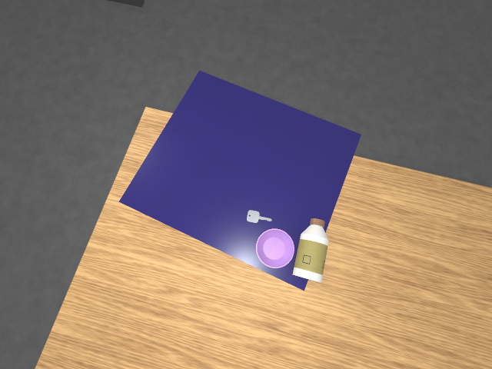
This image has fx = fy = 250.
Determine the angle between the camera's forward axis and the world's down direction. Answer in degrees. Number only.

16

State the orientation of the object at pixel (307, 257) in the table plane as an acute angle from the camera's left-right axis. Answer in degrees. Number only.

75

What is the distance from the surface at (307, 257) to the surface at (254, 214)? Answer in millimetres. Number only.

151

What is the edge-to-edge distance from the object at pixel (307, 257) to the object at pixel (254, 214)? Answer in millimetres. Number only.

71

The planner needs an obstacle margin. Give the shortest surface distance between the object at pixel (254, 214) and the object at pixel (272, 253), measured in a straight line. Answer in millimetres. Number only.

26

